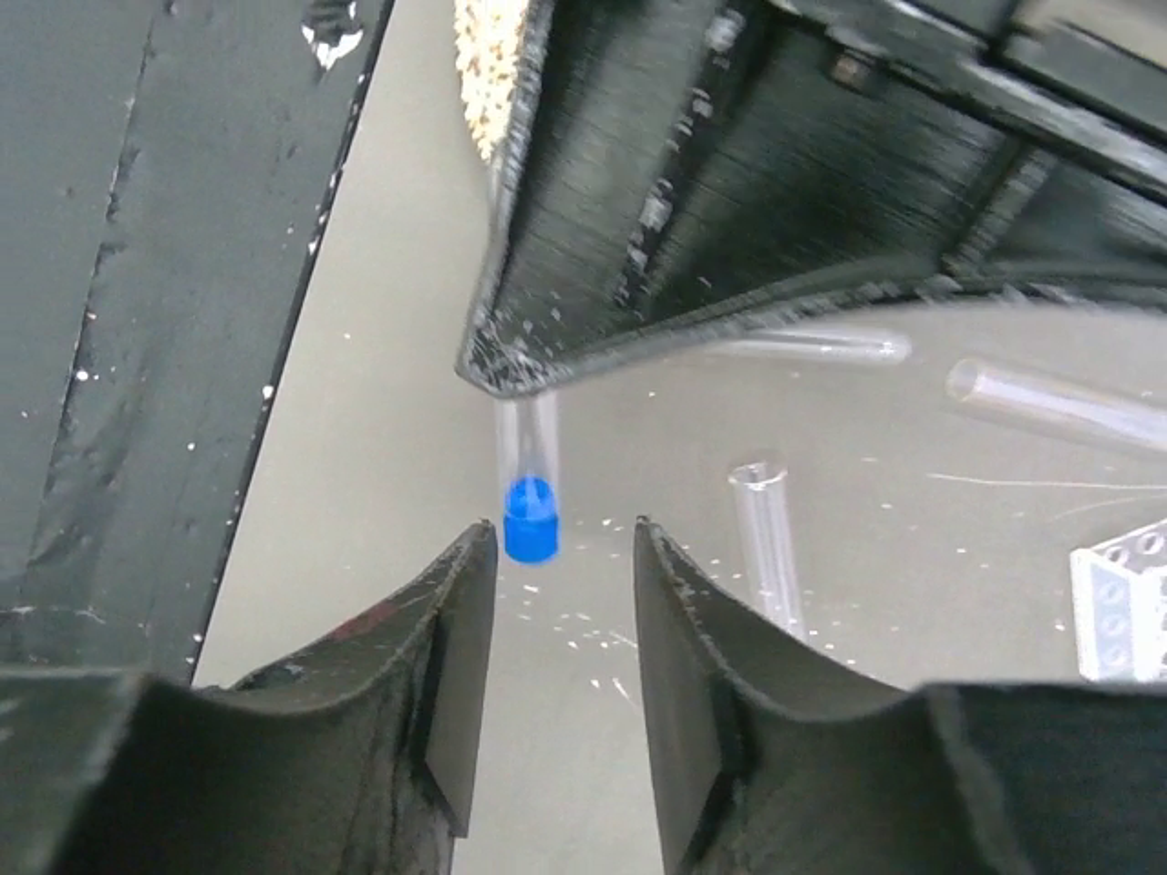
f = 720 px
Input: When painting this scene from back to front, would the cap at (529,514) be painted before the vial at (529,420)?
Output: no
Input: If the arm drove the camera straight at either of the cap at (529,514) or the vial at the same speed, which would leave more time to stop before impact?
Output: the vial
